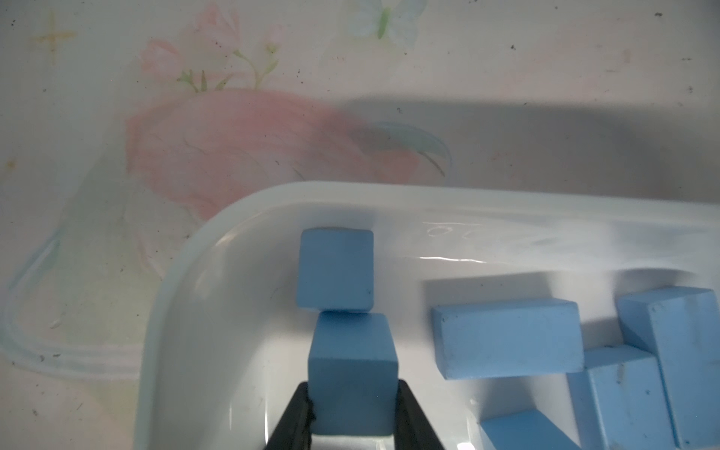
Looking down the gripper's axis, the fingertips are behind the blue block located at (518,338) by 19 mm.
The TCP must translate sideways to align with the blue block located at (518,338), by 74 mm right.
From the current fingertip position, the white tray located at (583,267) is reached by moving 110 mm right, 23 mm up and 39 mm forward.
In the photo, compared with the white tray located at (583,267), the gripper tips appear lower.
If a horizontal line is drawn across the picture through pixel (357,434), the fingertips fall above it.
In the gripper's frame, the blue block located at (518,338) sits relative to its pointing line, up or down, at 2 mm up.
